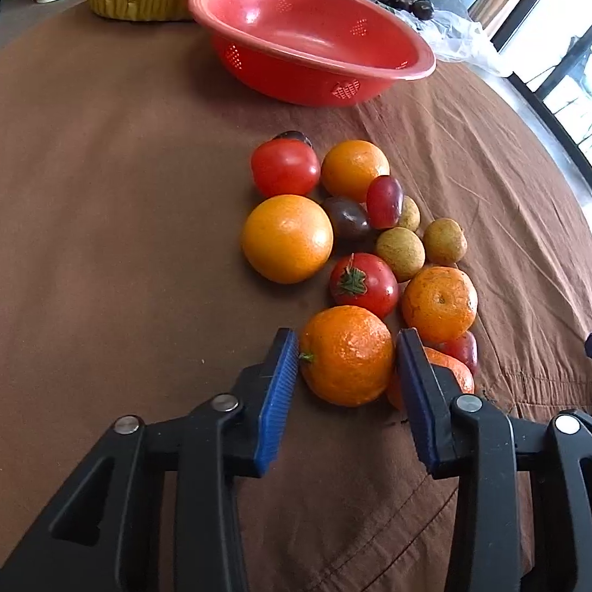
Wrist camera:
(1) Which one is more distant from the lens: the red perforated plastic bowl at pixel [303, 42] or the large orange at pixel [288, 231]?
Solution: The red perforated plastic bowl is further away.
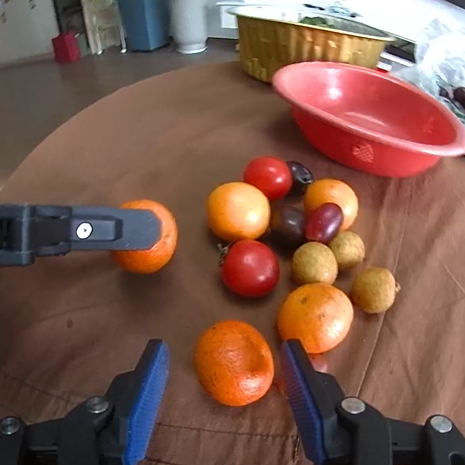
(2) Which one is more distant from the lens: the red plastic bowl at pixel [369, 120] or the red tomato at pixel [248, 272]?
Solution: The red plastic bowl is further away.
